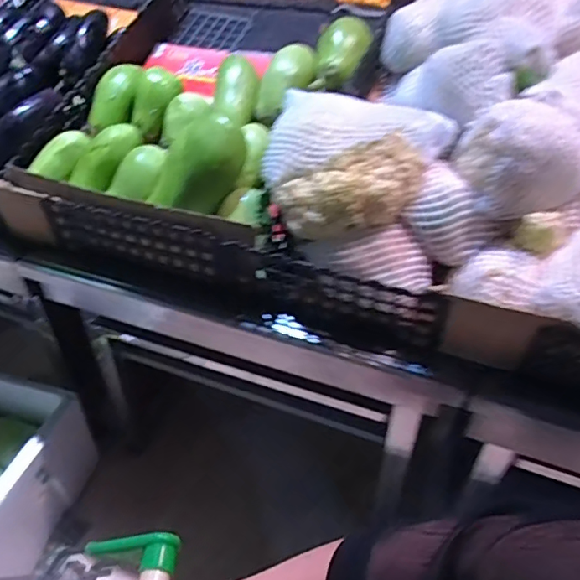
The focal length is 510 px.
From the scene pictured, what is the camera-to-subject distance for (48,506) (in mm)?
1266

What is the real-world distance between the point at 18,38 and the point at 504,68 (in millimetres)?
1077

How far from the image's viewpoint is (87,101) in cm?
112.5

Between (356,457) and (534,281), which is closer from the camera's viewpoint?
(534,281)

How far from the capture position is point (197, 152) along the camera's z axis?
0.85 m

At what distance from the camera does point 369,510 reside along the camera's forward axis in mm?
1426

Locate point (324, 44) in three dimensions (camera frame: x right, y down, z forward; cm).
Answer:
(7.4, -52.1, 107.2)

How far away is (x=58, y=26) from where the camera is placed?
1.20 meters

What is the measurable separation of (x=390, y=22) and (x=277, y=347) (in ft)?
2.35

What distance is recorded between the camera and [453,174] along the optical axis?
81.4 cm

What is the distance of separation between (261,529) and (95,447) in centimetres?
53.3

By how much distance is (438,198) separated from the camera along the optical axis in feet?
2.57

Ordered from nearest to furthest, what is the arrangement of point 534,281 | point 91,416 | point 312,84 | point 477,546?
point 477,546 → point 534,281 → point 312,84 → point 91,416

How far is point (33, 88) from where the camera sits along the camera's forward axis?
110.0 centimetres

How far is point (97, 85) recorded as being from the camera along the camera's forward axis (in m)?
1.12

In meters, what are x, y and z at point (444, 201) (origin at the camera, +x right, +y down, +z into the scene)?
(0.237, -0.135, 0.775)

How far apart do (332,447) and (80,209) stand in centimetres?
91.9

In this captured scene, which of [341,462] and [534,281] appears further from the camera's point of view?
[341,462]

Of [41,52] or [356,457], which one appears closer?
[41,52]

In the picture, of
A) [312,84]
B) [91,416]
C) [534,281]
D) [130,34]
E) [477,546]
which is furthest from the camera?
[91,416]

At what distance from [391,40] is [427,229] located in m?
0.47

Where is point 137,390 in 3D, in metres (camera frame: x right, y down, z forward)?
(-0.416, 0.273, 1.377)

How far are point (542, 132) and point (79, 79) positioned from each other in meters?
0.97
